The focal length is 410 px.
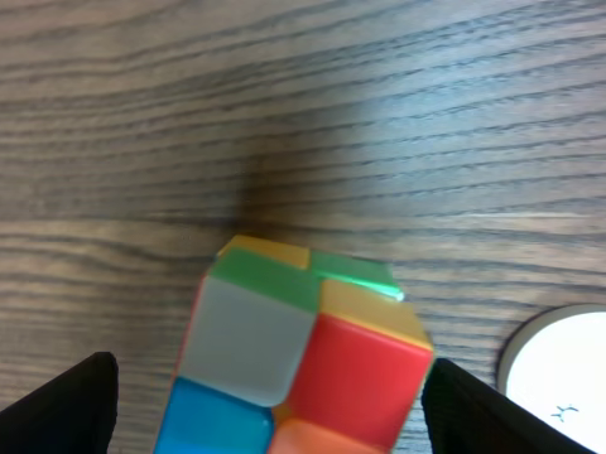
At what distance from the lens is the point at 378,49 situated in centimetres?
12.0

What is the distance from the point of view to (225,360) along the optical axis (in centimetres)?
8.7

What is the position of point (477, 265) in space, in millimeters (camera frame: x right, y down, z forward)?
(53, 12, 129)

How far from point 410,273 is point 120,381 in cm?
10.9

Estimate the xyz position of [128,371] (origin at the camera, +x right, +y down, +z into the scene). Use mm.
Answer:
(-63, 52, 143)

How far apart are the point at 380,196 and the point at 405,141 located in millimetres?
18

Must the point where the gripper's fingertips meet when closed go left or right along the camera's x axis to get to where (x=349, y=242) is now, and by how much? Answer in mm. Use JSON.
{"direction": "right", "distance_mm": 22}

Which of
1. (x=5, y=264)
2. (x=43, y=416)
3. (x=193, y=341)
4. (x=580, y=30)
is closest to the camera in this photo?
(x=43, y=416)

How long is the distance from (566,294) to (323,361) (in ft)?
0.285

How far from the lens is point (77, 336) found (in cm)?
14.1

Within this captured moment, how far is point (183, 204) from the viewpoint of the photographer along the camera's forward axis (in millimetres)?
131

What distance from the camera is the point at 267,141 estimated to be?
0.126 meters

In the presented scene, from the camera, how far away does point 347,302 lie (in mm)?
96

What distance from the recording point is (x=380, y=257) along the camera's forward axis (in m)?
0.130

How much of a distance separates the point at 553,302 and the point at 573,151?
45mm

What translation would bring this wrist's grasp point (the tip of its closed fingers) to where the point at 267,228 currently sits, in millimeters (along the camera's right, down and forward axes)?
(-4, -33, 36)

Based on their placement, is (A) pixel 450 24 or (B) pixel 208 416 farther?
(A) pixel 450 24

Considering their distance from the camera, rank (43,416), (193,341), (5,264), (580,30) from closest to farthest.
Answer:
(43,416)
(193,341)
(580,30)
(5,264)

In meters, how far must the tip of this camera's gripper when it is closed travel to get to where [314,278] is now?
0.026

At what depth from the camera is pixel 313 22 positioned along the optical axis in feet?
0.391

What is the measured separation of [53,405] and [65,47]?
110 millimetres

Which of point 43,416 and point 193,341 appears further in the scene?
point 193,341

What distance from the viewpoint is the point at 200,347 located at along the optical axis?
87 millimetres

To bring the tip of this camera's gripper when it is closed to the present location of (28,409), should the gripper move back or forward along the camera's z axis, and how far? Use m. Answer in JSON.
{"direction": "back", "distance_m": 0.032}

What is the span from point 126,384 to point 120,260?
4.6cm

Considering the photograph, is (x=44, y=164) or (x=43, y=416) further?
(x=44, y=164)

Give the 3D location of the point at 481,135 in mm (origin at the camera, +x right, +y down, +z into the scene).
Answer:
(52, -26, 122)
